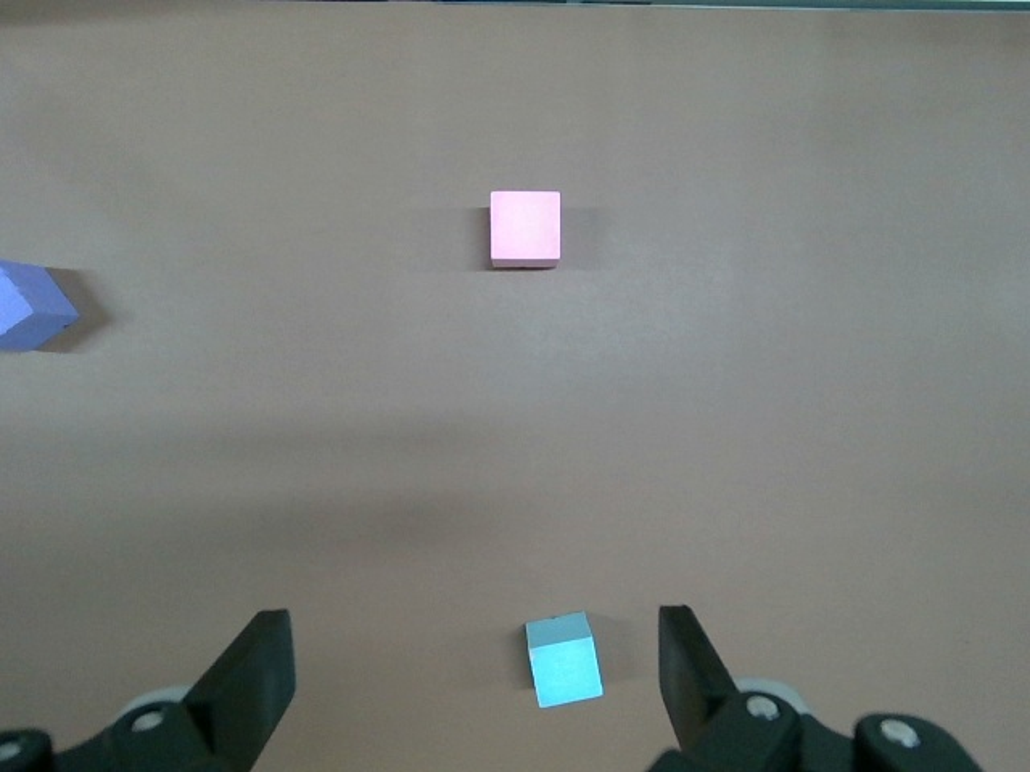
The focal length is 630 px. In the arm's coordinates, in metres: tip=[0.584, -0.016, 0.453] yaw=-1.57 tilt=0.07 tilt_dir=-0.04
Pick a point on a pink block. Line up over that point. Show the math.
Pink block: pixel (523, 216)
Going straight down, the gripper lands at: (502, 428)
Error right in the picture ≈ 0.022 m
Error up in the picture ≈ 0.196 m
Picture right, in the arm's axes = (cos(yaw), sin(yaw)) = (cos(-1.57), sin(-1.57)) = (0.001, -1.000)
Picture up, in the arm's axes = (-sin(yaw), cos(yaw)) = (1.000, 0.001)
Move = error right × picture right + error up × picture up = 0.022 × (0.001, -1.000) + 0.196 × (1.000, 0.001) = (0.196, -0.022) m
Goal = tip + move = (0.584, -0.016) + (0.196, -0.022) = (0.780, -0.038) m
Length of the move = √(0.196² + (-0.022)²) = 0.197 m
Lined up before moving (within 0.02 m)? 0.197 ≥ 0.02, so no
